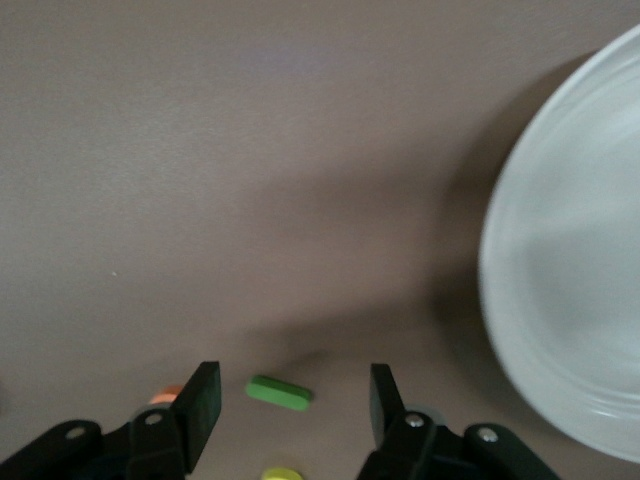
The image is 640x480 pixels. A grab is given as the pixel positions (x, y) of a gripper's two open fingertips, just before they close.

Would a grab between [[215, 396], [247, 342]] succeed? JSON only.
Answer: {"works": false, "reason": "misses"}

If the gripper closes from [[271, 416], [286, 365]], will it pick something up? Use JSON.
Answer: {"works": true}

